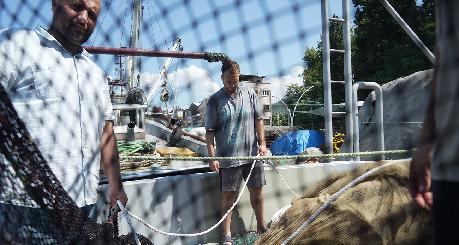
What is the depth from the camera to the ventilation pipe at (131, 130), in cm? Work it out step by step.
Opposite edges: (134, 122), (127, 141)
True size across the line of sight ≈ 36.3 cm
Size in the image = √((134 − 127)² + (141 − 122)²) = 20 px
Focal length ≈ 260 px
Distance from the camera = focal length × true size ÷ size in the image = 260 × 36.3 ÷ 20 = 471.9 cm
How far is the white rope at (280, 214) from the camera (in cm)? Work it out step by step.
Opposite edges: (291, 204), (270, 226)
True size across the line of sight ≈ 30.9 cm
Size in the image = √((291 − 270)² + (226 − 204)²) = 30 px
Distance from the camera = focal length × true size ÷ size in the image = 260 × 30.9 ÷ 30 = 267.8 cm
